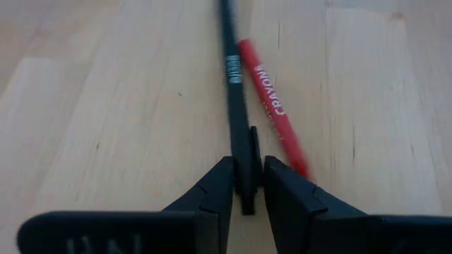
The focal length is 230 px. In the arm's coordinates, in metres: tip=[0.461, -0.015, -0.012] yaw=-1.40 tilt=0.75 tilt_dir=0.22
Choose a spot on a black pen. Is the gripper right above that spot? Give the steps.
Black pen: at (236, 120)
Spot straight below the gripper: (249, 169)
Gap right in the image ≈ -0.006 m
Gap up in the image ≈ 0.019 m
Image right, in the arm's axes = (cos(yaw), sin(yaw)) = (cos(-1.40), sin(-1.40)) = (0.170, -0.985)
Image up, in the arm's axes = (-sin(yaw), cos(yaw)) = (0.985, 0.170)
Move = gap right × image right + gap up × image up = -0.006 × (0.170, -0.985) + 0.019 × (0.985, 0.170) = (0.018, 0.009) m
Target = tip + move = (0.461, -0.015) + (0.018, 0.009) = (0.479, -0.006) m
Distance to move = √(0.018² + 0.009²) = 0.02012 m
Lined up (within 0.02 m)? 0.02012 ≥ 0.02, so no
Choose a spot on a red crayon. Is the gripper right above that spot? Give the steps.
Red crayon: at (272, 106)
Spot straight below the gripper: (249, 169)
Gap right in the image ≈ 0.011 m
Gap up in the image ≈ 0.027 m
Image right, in the arm's axes = (cos(yaw), sin(yaw)) = (cos(-1.40), sin(-1.40)) = (0.170, -0.985)
Image up, in the arm's axes = (-sin(yaw), cos(yaw)) = (0.985, 0.170)
Move = gap right × image right + gap up × image up = 0.011 × (0.170, -0.985) + 0.027 × (0.985, 0.170) = (0.028, -0.006) m
Target = tip + move = (0.461, -0.015) + (0.028, -0.006) = (0.489, -0.021) m
Distance to move = √(0.028² + (-0.006)²) = 0.029 m
Lined up (within 0.02 m)? 0.029 ≥ 0.02, so no
